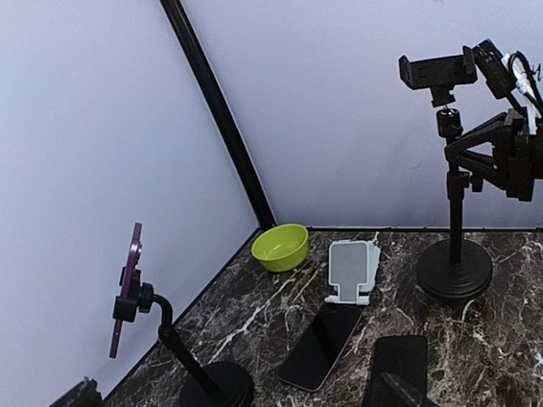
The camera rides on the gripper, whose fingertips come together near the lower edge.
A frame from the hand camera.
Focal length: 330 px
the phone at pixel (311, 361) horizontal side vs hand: right
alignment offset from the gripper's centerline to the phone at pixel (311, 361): right 10.3 cm, down 24.6 cm
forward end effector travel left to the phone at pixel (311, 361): 23.9 cm
